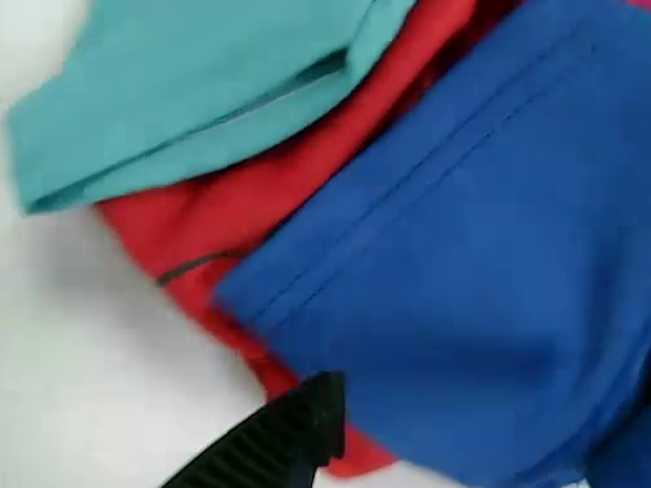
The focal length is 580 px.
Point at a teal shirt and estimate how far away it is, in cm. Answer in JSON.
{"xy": [193, 90], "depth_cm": 19.7}
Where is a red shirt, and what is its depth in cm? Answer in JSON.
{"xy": [218, 245], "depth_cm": 20.4}
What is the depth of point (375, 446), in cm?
21.2
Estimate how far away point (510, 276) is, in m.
0.191
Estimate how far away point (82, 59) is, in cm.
20.0
